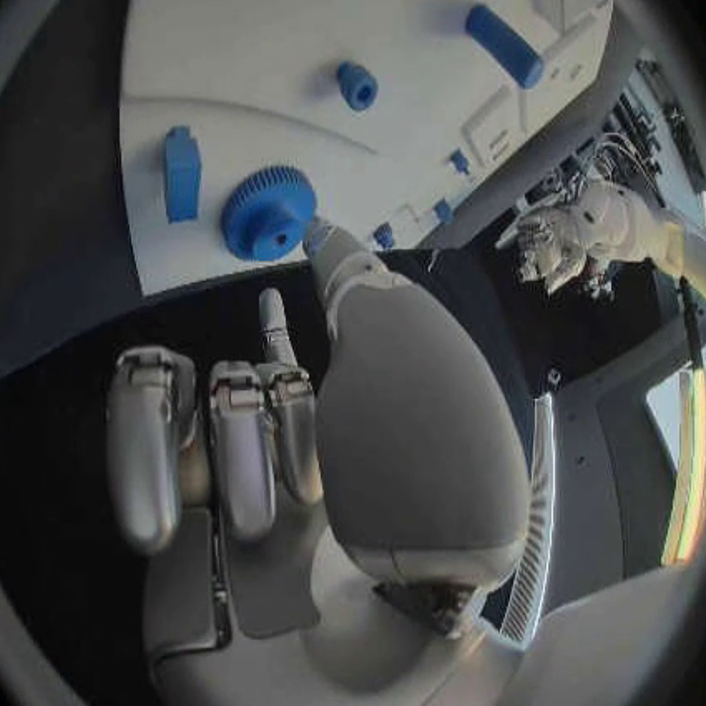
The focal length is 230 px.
farther from viewpoint the blue gear located at (268, 213) vs the surface at (243, 148): The blue gear located at (268, 213)
shallower of the surface at (158, 216) and the surface at (489, 148): The surface at (158, 216)
lens-to-surface at (319, 95) distance: 7 cm
the surface at (299, 142) depth (from camera): 9 cm
the surface at (220, 183) z distance from camera: 9 cm
distance camera to the surface at (279, 166): 10 cm
